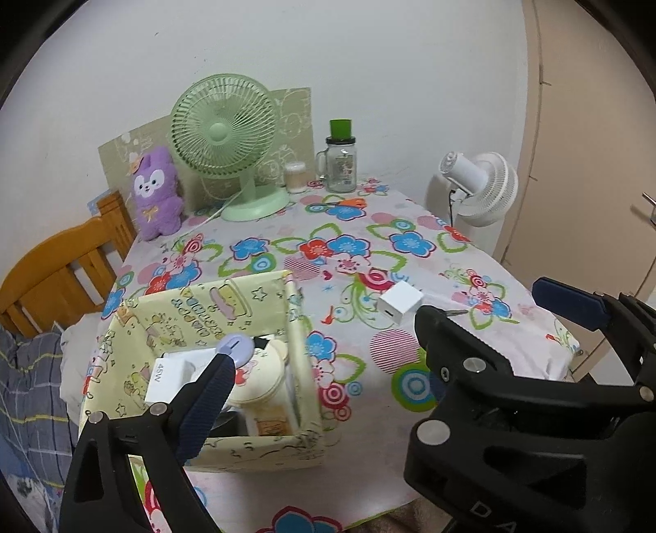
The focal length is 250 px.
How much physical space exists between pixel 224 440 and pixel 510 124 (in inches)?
54.57

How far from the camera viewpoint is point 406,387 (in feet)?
0.763

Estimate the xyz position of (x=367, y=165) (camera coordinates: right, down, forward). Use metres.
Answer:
(0.115, -0.380, 0.723)

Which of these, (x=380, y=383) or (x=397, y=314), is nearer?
(x=380, y=383)

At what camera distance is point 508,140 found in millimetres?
817

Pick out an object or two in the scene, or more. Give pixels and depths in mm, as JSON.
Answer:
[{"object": "yellow fabric box", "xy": [305, 448], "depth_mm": 117}, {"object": "cream bear-shaped case", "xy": [256, 379], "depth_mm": 204}, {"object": "white adapter", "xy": [172, 375], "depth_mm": 211}]

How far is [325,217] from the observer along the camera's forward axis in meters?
0.504

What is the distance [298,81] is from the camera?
489mm

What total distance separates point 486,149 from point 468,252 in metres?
0.804

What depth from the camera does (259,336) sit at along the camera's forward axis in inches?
10.12

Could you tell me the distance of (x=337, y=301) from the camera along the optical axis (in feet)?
1.071

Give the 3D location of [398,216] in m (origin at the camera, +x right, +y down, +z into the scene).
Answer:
(0.140, -0.145, 0.496)

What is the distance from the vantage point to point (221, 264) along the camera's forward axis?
1.313 feet

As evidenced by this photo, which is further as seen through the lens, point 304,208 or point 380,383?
point 304,208

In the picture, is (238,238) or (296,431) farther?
(238,238)

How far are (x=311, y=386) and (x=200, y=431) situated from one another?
81 mm

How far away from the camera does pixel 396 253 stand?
15.68 inches

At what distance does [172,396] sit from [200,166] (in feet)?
1.325
